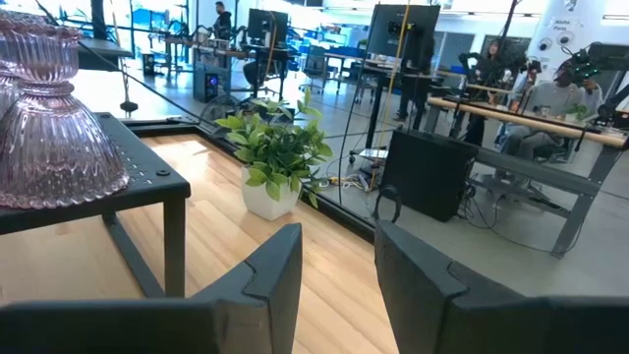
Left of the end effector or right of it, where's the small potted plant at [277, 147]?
left
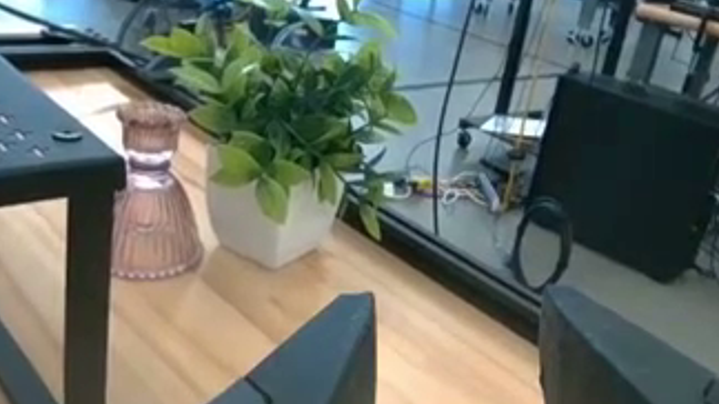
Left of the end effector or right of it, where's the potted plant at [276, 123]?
left
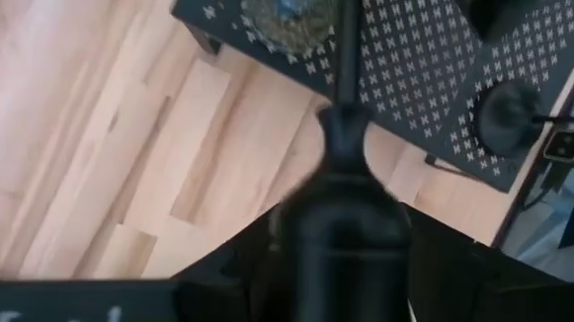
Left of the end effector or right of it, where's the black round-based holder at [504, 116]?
right
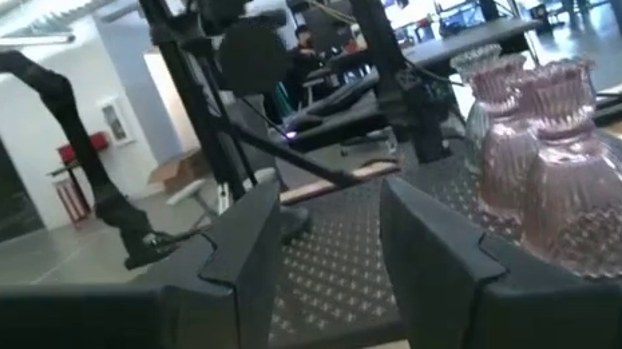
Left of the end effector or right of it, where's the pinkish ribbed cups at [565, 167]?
right
